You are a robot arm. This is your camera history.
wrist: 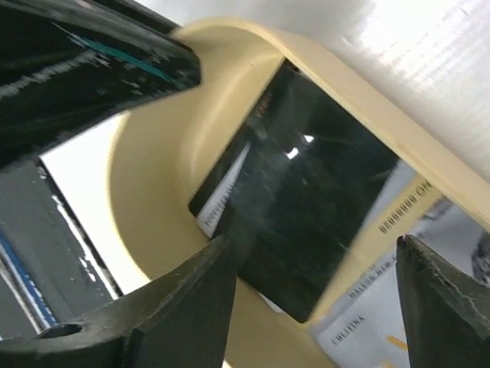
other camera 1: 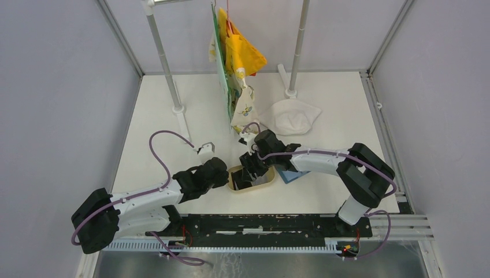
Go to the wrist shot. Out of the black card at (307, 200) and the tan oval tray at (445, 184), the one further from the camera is the black card.
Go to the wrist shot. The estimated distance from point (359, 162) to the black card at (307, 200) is 25 mm.
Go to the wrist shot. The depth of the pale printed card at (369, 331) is 163 mm.
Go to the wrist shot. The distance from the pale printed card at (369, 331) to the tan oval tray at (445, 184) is 74 mm.
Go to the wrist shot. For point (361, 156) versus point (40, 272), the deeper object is point (40, 272).
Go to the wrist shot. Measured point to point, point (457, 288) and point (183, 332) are 57 mm apart.
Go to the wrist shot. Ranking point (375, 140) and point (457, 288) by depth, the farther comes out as point (375, 140).
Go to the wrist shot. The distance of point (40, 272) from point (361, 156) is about 216 mm.
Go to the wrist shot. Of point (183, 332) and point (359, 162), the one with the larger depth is point (359, 162).
